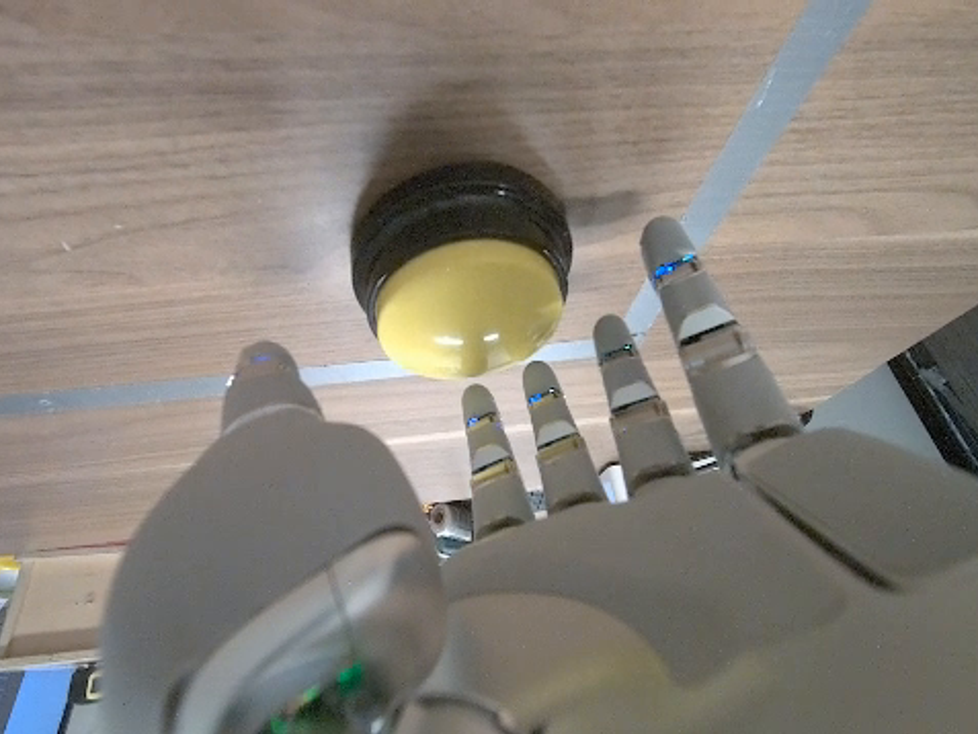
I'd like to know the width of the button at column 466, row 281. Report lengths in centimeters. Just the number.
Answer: 7.8
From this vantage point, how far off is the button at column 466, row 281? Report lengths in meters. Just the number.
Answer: 0.149
